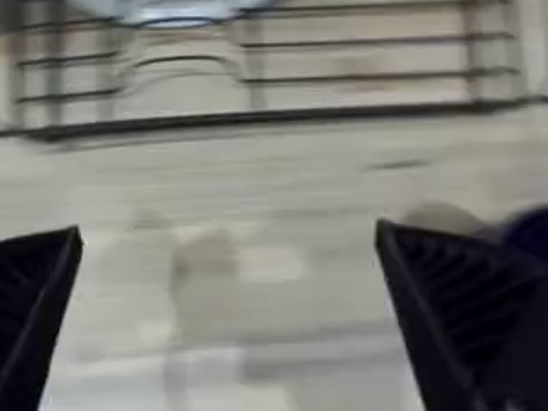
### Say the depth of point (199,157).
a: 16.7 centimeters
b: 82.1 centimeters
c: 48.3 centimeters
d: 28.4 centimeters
c

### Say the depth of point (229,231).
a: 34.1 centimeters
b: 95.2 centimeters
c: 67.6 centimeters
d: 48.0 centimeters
d

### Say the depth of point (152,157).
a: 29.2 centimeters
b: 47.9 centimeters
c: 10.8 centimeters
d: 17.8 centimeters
b

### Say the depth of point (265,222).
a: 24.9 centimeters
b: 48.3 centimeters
b

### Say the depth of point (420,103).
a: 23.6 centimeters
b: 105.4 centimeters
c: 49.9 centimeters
c

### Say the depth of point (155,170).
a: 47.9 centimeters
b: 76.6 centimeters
a

